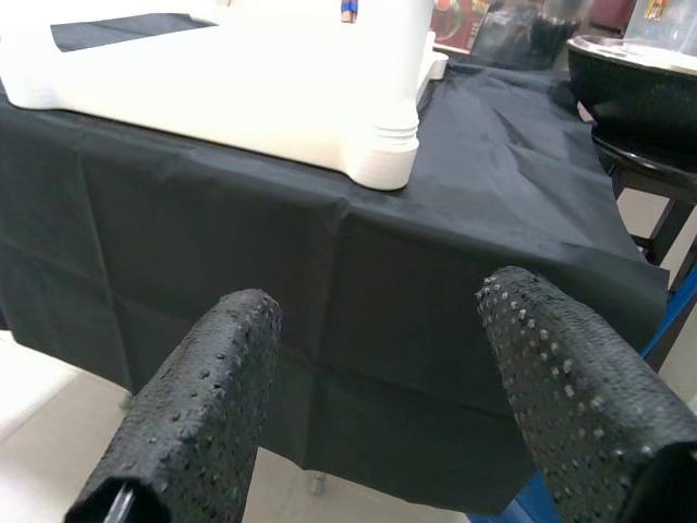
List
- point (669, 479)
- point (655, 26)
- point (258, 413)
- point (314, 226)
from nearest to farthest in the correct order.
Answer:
1. point (669, 479)
2. point (258, 413)
3. point (314, 226)
4. point (655, 26)

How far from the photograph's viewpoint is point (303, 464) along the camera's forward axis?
1.736ft

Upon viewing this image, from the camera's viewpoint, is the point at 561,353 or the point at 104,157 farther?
the point at 104,157

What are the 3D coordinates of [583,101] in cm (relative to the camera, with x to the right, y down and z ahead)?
(29.8, -20.3, 56.0)

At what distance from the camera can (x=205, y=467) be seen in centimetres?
6.0

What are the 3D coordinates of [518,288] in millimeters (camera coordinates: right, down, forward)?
(34, 5, 88)

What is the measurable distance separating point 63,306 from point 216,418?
58.2cm

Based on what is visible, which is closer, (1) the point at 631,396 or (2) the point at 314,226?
(1) the point at 631,396

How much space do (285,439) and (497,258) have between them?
33.9 cm

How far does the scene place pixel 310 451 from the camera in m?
0.507

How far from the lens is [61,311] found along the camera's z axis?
0.547 m

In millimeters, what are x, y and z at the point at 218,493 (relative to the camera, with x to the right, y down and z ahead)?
(-19, 34, 64)

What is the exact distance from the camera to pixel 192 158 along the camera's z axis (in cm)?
38.1

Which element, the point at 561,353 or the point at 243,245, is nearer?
the point at 561,353

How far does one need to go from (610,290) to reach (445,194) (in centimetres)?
14.2

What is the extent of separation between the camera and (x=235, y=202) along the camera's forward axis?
37.0cm

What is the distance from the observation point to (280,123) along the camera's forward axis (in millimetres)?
381

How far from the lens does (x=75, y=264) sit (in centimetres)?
48.7

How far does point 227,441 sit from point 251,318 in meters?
0.023

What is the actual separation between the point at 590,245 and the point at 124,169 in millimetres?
395

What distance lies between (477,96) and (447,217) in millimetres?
356

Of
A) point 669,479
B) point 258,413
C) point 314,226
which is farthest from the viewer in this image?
point 314,226

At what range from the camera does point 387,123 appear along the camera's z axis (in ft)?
1.178
